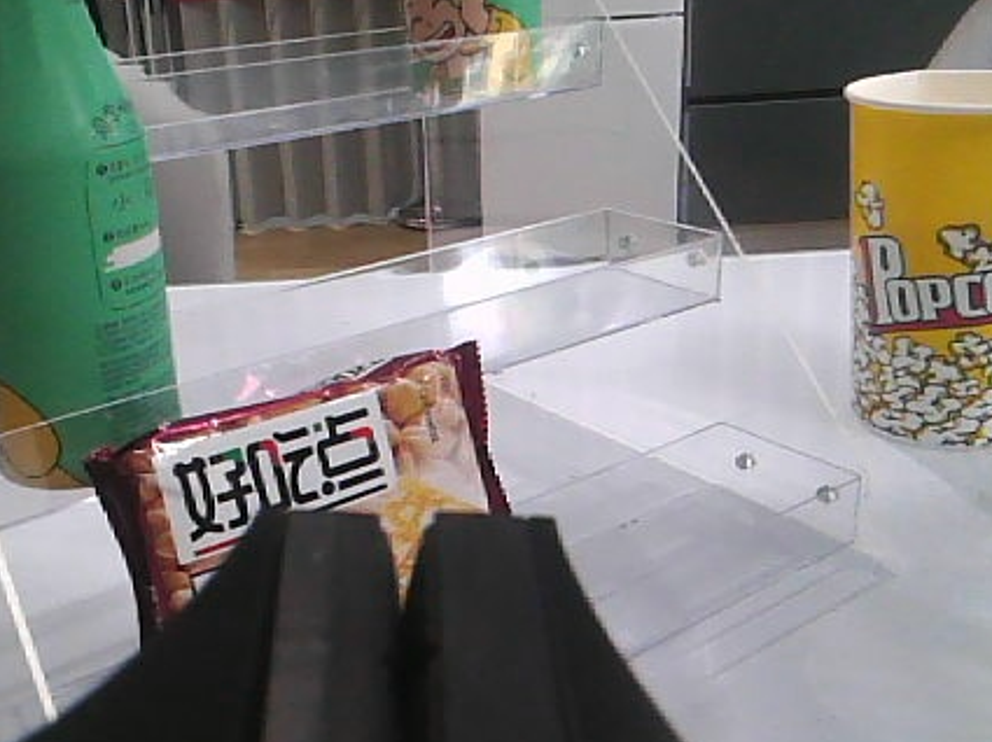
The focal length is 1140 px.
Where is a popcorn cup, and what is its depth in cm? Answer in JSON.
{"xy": [967, 257], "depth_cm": 54.4}
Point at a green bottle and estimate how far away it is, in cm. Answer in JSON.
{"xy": [43, 173], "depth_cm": 34.4}
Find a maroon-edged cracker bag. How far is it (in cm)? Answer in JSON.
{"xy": [311, 467], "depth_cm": 36.8}
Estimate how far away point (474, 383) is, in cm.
41.1
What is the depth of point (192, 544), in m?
0.346
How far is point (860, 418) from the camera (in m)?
0.628
